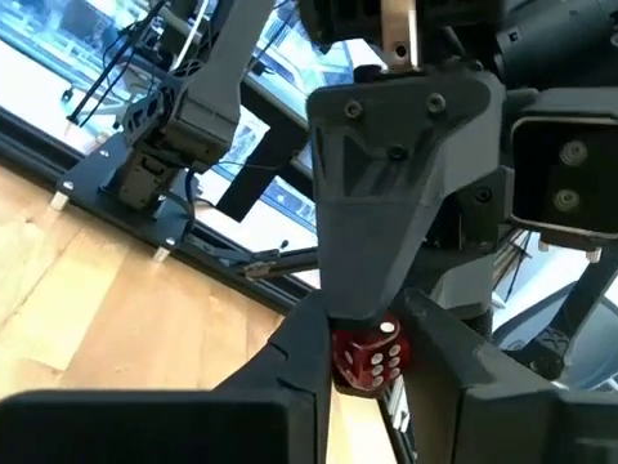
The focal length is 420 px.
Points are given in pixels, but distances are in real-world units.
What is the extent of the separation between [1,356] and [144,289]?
0.139 m

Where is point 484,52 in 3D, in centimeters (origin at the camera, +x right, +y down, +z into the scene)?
(7.9, -8.1, 18.6)

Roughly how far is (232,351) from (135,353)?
0.099m

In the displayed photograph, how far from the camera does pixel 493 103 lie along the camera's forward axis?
0.381ft

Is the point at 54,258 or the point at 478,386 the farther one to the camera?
the point at 54,258

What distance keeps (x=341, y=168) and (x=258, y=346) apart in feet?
1.139

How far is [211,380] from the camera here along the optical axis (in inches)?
13.73

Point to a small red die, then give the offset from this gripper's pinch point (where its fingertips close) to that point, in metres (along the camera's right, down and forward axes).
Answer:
[366, 358], offset (0.000, 0.005, -0.025)

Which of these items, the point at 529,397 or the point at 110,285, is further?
the point at 110,285

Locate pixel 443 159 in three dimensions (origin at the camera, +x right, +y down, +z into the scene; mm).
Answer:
(37, -20, 113)

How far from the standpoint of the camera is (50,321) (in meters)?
0.295

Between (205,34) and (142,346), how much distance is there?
0.902 feet

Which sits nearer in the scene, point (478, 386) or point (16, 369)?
point (478, 386)

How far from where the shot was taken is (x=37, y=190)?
0.398 meters

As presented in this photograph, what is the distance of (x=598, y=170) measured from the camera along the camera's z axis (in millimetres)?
144

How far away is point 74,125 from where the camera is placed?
1.532 ft

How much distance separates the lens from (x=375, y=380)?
8.5cm

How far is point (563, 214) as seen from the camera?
15.5cm
